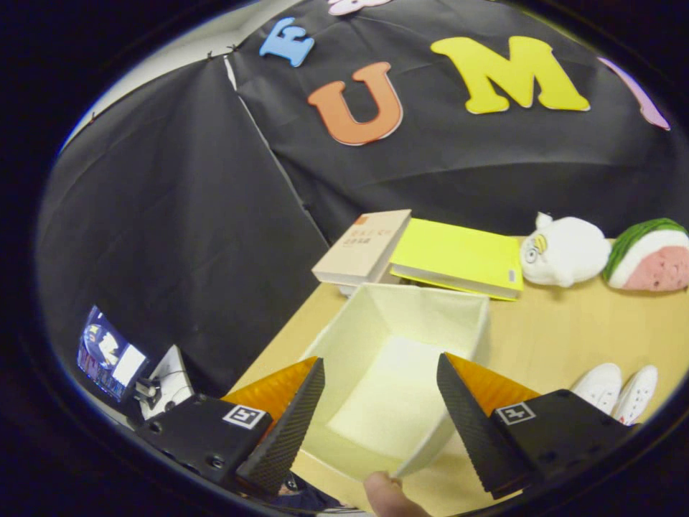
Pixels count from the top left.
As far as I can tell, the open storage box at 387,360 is 36.2 centimetres from the camera.
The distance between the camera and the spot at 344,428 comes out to 26.8 centimetres.
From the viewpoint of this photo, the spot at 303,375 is 11.9 centimetres away.
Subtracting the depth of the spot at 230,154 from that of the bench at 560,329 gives -48.1 centimetres.
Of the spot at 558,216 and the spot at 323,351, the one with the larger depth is the spot at 558,216.
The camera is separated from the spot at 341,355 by 31.5 centimetres.
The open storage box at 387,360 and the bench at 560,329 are 31.9 centimetres apart.
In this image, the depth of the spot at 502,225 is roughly 56.9 centimetres.
